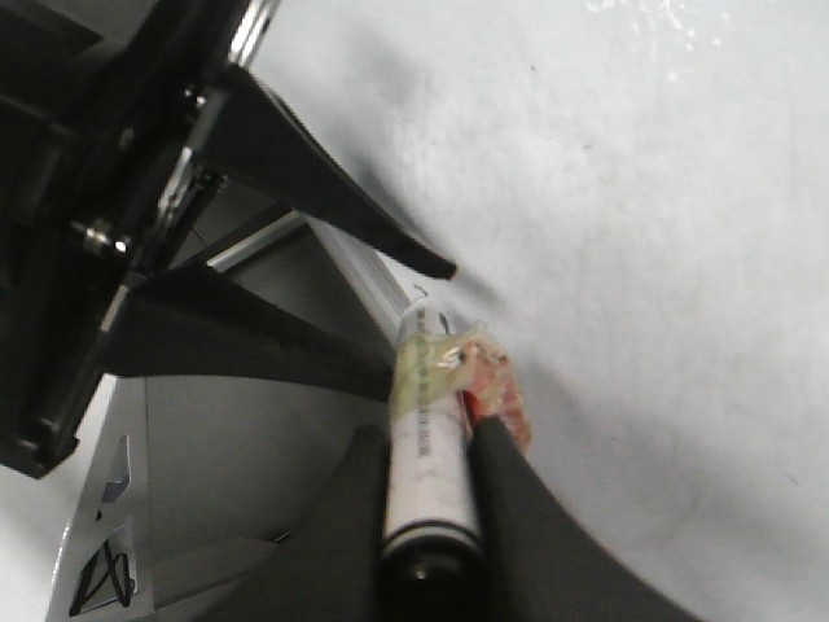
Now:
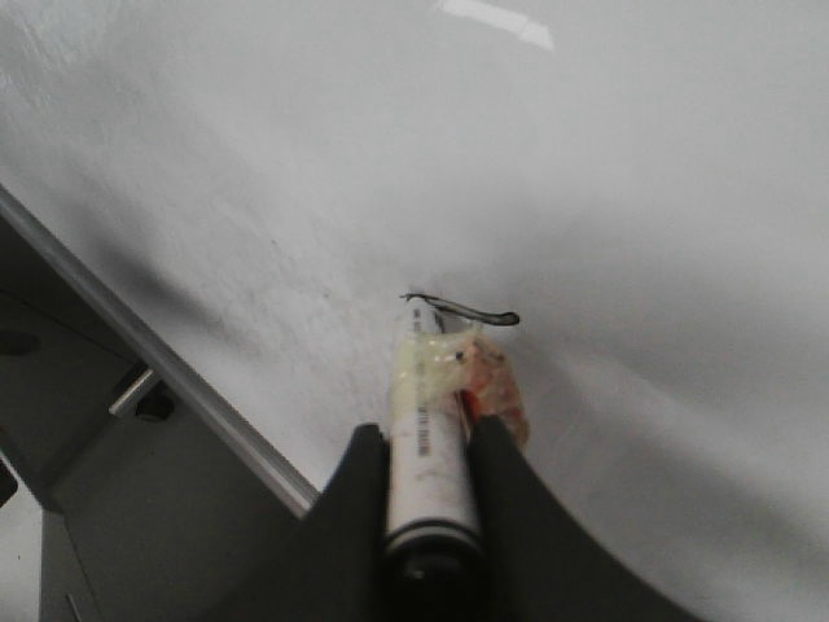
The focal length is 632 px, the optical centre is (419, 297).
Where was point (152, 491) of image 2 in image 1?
[209, 381]
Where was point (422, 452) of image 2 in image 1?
moved
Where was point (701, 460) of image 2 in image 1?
out of view
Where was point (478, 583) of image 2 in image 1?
on the gripper
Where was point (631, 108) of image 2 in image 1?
out of view
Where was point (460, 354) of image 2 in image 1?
moved
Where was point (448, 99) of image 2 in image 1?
out of view
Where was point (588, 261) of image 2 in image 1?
out of view
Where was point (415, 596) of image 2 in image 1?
on the gripper
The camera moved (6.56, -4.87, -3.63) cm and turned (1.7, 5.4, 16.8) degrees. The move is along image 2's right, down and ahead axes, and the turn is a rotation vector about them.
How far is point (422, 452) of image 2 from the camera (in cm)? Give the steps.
Same point in image 1: it moved, so can't triangulate
Depth ≈ 9.6 cm
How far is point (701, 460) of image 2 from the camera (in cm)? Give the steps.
Same point in image 1: out of view, so can't triangulate
Depth ≈ 16.0 cm
